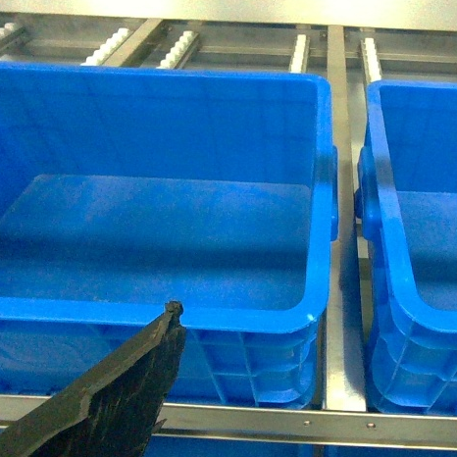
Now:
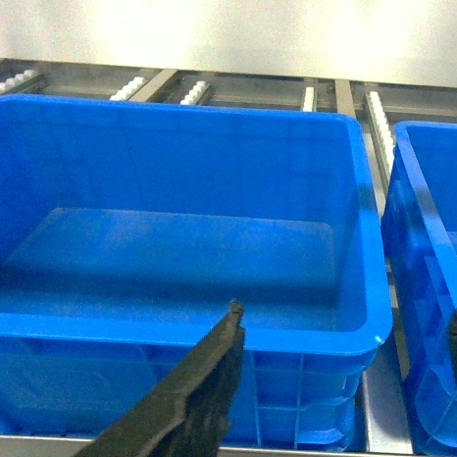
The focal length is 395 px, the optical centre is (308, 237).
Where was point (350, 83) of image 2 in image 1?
[344, 30]
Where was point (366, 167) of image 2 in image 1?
[328, 134]
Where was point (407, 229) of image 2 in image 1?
[366, 200]
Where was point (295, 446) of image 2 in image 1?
[256, 404]
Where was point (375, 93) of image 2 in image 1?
[370, 40]
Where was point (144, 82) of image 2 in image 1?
[129, 34]
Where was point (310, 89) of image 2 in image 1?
[302, 37]
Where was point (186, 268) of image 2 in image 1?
[165, 234]
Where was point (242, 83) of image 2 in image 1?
[231, 32]
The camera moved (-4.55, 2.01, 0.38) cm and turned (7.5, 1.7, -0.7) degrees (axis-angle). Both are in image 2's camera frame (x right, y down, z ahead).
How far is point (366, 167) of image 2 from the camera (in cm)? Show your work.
Same point in image 1: (328, 134)
Lens distortion: small
Without the rotation = (328, 134) rotated by (-7.5, -1.7, 0.7) degrees = (317, 188)
Shift in x = 317 - 366 = -49 px
Pixels from centre = 317 - 308 = 9 px
Depth = (focal length * move right - pixels from centre * move ahead) / shift = (395 * (-4.55) - 9 * 0.38) / (-49) = (-1797.25 - 3.42) / (-49) = -1800.67 / (-49) = 36.7 cm
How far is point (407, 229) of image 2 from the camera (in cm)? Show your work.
Same point in image 1: (366, 200)
Lens distortion: small
Without the rotation = (366, 200) rotated by (-7.5, -1.7, 0.7) degrees = (354, 252)
Shift in x = 354 - 407 = -53 px
Pixels from centre = 354 - 308 = 46 px
Depth = (focal length * move right - pixels from centre * move ahead) / shift = (395 * (-4.55) - 46 * 0.38) / (-53) = (-1797.25 - 17.48) / (-53) = -1814.73 / (-53) = 34.2 cm
